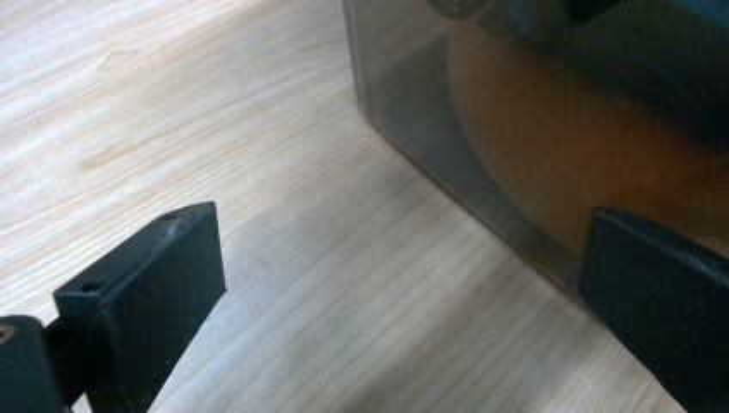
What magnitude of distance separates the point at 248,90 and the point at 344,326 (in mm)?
124

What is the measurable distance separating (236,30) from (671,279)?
0.219 metres

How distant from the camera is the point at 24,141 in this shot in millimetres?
169

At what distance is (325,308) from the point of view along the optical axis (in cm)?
13.4

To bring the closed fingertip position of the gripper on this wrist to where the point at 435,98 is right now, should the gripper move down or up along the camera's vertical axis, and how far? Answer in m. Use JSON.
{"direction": "up", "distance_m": 0.039}

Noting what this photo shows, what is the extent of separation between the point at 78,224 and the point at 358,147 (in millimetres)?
119

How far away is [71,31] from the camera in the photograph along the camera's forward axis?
20.5 cm

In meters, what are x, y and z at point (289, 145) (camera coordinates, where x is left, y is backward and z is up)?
(0.034, -0.168, 0.028)

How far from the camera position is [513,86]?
85mm

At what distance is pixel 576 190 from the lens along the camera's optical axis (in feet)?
0.292

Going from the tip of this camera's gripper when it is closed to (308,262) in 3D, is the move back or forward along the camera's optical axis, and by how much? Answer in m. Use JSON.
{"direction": "forward", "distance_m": 0.028}

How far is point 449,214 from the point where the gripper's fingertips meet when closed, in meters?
0.046

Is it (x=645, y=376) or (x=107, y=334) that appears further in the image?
(x=645, y=376)

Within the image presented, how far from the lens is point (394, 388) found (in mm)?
122

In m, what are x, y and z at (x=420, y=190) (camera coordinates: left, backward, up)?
(-0.023, -0.157, 0.007)

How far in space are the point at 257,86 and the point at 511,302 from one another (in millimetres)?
151

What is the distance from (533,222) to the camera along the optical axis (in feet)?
0.384

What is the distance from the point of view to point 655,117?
67 mm

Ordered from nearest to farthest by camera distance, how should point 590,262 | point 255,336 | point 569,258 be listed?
point 590,262 → point 569,258 → point 255,336

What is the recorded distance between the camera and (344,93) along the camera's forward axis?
0.602 ft

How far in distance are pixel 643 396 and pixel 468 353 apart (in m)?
0.057

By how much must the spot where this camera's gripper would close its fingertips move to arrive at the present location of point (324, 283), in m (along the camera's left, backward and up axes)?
(0.025, -0.025, -0.021)

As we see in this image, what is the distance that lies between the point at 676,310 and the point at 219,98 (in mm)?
186

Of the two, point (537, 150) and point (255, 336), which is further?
point (255, 336)

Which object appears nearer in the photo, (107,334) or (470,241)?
(107,334)

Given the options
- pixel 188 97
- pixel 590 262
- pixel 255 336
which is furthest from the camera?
pixel 188 97

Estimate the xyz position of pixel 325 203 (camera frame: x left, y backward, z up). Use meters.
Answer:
(0.016, -0.154, 0.001)
